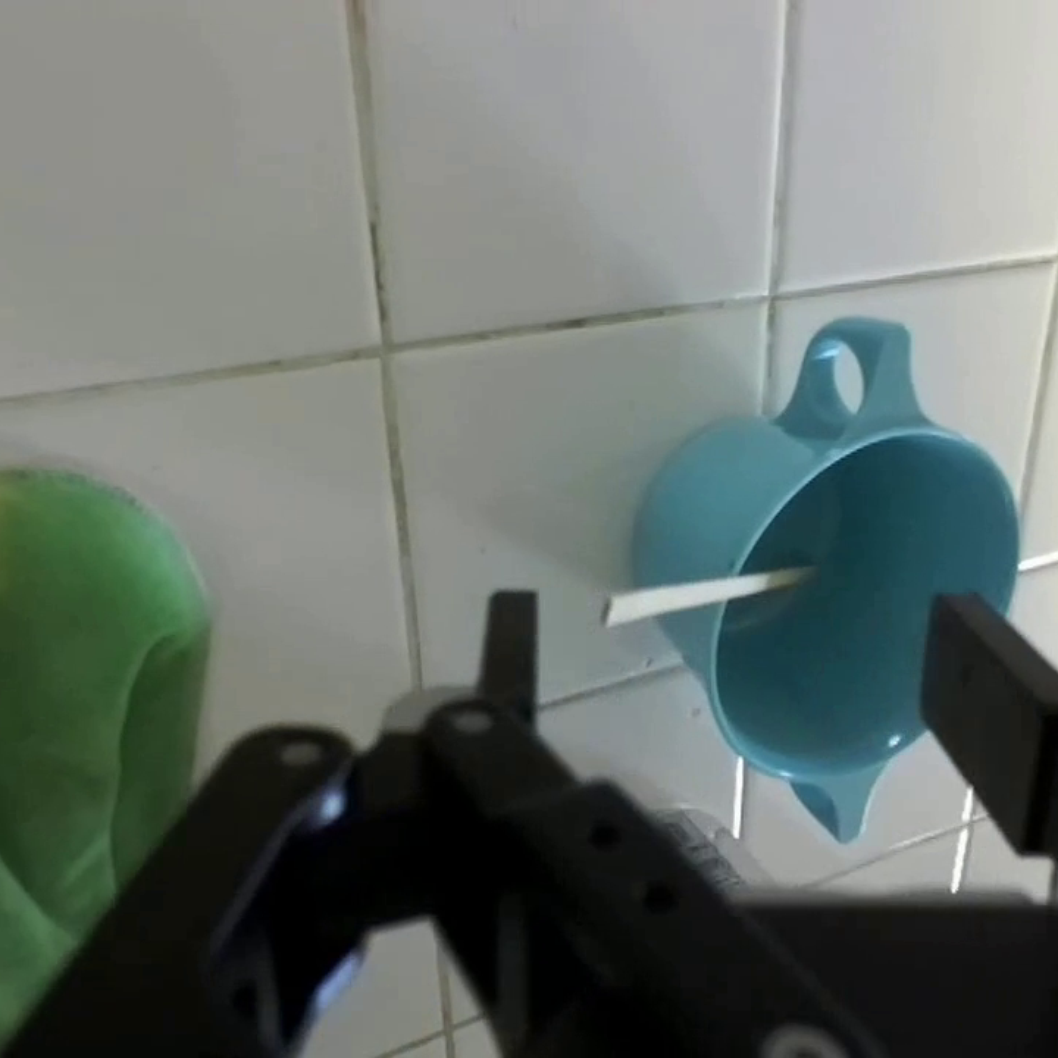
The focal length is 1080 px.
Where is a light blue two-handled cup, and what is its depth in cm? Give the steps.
Position in the image: (855, 494)
Edge pixels: (709, 691), (988, 457)
Apparent span = √((988 − 709)² + (691 − 457)²) = 364 px
Real span ≈ 9.9 cm
Distance from the camera = focal length × real span ÷ apparent span = 1080 × 9.9 ÷ 364 = 29.4 cm
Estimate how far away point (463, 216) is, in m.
0.253
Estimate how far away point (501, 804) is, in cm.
10.1
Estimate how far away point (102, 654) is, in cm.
23.6
